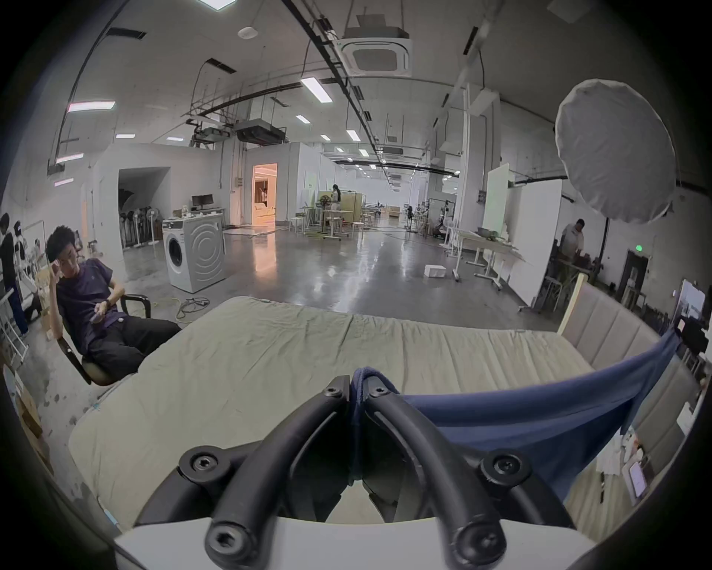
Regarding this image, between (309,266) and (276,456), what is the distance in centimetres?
329.9

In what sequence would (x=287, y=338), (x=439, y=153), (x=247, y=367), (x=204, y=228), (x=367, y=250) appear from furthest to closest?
(x=439, y=153), (x=367, y=250), (x=204, y=228), (x=287, y=338), (x=247, y=367)

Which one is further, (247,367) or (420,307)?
(420,307)

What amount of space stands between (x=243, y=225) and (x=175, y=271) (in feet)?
17.520

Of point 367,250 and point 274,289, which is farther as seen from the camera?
point 367,250

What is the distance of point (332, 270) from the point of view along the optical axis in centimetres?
318.1

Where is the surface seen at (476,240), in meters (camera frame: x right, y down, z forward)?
(1.894, -0.713, 2.934)

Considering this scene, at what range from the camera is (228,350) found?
2.254 ft

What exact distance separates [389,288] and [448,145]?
594.6 centimetres

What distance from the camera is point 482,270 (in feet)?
12.869

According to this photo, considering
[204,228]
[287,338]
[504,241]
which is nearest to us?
[287,338]

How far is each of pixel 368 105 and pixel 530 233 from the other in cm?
637.9

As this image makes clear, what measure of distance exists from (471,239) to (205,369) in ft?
11.415

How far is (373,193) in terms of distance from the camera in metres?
6.823

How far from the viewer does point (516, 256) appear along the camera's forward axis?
2789 mm

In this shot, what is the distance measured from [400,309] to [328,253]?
2.324 m

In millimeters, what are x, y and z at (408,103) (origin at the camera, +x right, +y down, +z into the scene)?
(1637, -5722, 4863)

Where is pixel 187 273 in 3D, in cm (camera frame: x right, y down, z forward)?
(-183.9, -13.4, 182.7)

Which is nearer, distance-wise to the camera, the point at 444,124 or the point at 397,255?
the point at 397,255

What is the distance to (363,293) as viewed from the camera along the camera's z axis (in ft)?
8.144

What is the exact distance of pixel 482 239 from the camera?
2925mm

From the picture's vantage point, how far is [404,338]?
2.847ft

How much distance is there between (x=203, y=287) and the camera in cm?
205.1
